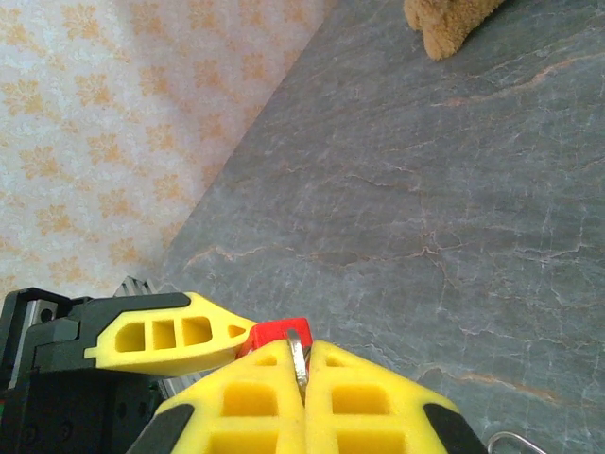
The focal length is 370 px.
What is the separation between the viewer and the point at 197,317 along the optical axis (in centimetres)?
14.2

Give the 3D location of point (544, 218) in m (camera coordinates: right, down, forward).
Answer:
(0.168, -0.004, 0.258)

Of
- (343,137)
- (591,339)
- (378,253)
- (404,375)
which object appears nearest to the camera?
(591,339)

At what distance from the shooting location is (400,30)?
0.494 m

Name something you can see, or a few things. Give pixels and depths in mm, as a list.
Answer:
- key (299, 355): 83 mm

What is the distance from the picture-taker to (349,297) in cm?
33.7

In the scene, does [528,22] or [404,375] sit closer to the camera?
[404,375]

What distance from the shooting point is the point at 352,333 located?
0.316 meters

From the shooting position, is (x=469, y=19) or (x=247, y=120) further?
(x=247, y=120)

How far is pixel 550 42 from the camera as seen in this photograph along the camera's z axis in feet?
1.071

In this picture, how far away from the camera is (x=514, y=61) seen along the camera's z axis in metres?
0.342

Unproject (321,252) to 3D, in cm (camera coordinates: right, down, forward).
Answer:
(1.6, 2.9, 38.7)

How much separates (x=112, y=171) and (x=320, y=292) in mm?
464

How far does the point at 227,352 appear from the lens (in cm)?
13.9

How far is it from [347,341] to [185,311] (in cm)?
20.2

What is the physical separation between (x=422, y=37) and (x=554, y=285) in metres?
0.349

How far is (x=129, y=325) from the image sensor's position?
0.138 meters

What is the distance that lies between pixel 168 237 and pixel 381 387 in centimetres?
70.6
